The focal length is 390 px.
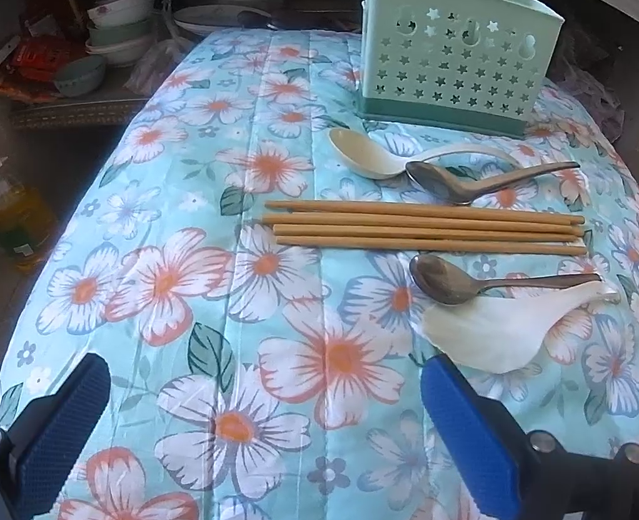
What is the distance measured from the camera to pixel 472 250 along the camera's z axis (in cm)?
23.8

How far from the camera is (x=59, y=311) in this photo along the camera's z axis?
181 mm

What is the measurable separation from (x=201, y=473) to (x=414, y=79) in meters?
0.327

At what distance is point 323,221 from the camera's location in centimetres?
23.9

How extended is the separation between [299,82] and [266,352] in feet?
0.937

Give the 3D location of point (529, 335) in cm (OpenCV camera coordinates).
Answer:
(12.1, 4.3, 19.4)

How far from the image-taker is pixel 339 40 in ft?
1.461

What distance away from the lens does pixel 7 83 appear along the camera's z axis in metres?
0.508

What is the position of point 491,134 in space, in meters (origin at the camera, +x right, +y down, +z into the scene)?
(0.169, -0.118, 0.331)

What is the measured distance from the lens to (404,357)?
186mm

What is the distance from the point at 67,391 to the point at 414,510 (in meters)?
0.145

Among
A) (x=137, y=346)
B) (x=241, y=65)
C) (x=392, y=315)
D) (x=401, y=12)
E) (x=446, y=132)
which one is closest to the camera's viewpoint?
(x=137, y=346)

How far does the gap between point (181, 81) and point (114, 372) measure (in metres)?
0.312

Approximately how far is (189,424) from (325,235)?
135mm

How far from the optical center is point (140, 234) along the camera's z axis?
22.1 cm

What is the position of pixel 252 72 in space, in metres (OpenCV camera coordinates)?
(-0.065, -0.197, 0.365)

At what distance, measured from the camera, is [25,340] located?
6.63 inches

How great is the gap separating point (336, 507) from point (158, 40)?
0.763 m

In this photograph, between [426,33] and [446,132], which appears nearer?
[426,33]

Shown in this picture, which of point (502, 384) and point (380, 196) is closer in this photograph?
point (502, 384)

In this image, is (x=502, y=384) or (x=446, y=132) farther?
(x=446, y=132)

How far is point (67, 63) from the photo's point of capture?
585 millimetres

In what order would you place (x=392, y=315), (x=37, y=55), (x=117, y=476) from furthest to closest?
(x=37, y=55) → (x=392, y=315) → (x=117, y=476)
